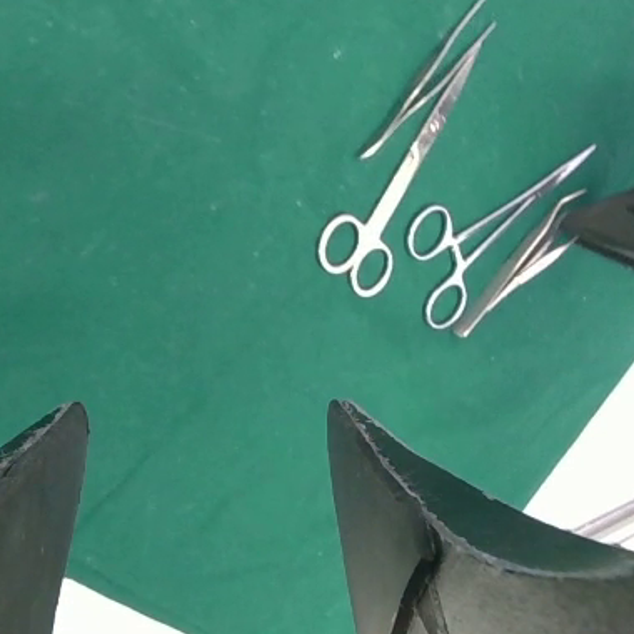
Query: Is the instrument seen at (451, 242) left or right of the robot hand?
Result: Going by the photo, right.
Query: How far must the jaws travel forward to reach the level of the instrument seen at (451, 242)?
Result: Approx. 177 millimetres.
